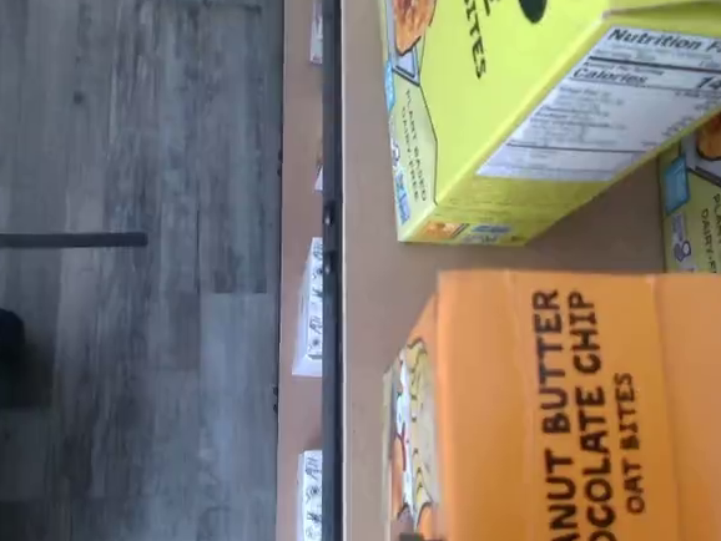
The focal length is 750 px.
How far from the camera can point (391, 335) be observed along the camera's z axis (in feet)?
0.876

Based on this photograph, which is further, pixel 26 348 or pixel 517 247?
pixel 26 348

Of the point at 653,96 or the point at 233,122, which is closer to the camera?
the point at 653,96

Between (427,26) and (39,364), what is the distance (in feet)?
2.749

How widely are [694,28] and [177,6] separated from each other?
104.2 cm

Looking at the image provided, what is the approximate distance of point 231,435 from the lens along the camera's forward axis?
0.938 metres

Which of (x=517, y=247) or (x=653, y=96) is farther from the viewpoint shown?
(x=517, y=247)

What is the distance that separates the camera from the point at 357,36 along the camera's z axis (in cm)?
29.6

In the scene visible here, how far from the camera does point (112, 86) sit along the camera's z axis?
1036 millimetres

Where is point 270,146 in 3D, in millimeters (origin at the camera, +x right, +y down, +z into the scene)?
(-124, -171, 1040)

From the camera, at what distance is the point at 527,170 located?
0.205 meters

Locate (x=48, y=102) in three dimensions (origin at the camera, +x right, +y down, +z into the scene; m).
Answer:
(-0.414, -0.222, 1.020)

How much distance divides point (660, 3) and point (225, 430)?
870 mm

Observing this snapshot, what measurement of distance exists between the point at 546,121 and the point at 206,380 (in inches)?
32.62

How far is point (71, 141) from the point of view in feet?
3.314

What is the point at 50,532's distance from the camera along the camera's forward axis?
88.8cm

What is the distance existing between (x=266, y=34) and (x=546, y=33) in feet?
3.228

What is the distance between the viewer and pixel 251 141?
1.039 meters

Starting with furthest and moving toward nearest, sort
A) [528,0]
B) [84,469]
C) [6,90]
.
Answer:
[6,90]
[84,469]
[528,0]

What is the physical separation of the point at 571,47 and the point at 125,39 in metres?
1.016

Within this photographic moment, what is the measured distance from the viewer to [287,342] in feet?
2.973

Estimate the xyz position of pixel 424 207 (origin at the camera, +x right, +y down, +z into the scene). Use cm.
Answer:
(2.1, -2.0, 24.2)

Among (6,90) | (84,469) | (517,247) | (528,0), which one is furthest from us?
(6,90)
